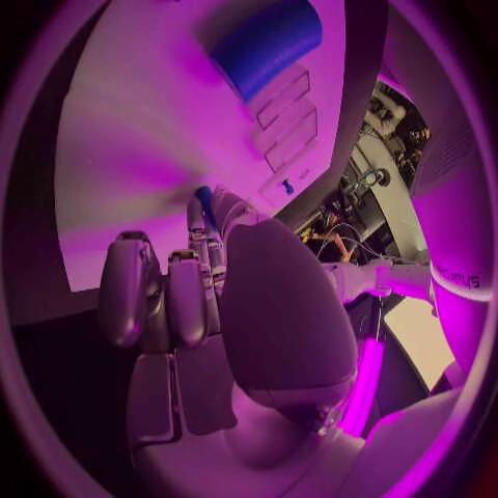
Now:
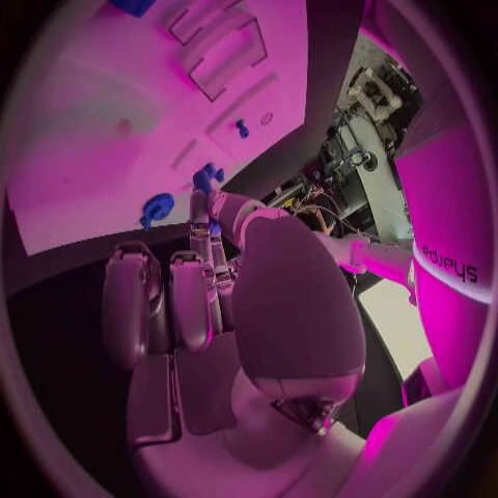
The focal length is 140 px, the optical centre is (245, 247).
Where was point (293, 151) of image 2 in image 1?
[318, 191]
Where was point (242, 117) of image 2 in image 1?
[287, 177]
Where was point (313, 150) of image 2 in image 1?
[334, 184]
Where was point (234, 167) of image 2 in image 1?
[272, 212]
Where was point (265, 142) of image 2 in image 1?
[299, 190]
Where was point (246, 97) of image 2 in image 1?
[293, 161]
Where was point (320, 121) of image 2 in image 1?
[341, 162]
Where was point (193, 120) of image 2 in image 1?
[252, 183]
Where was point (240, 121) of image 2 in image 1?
[285, 180]
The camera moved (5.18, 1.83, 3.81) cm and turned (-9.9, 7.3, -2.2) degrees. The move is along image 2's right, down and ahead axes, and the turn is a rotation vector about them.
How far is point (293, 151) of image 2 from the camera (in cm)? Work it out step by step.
Same point in image 1: (318, 191)
Lens distortion: too large to triangulate
Depth: about 37.3 cm
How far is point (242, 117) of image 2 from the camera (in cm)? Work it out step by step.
Same point in image 1: (287, 177)
Lens distortion: too large to triangulate
Depth: about 16.4 cm
